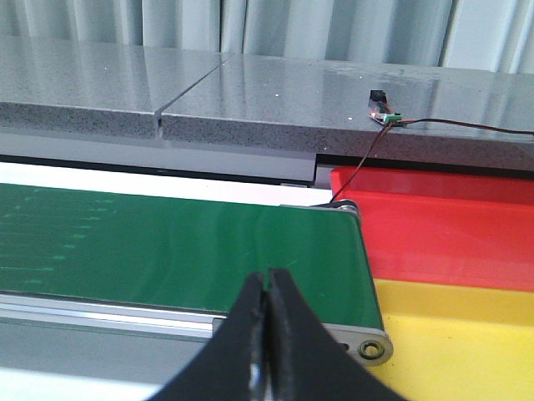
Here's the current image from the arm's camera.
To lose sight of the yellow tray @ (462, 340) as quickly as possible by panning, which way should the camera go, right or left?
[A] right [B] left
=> B
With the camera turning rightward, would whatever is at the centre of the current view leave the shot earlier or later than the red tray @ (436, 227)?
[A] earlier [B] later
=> A
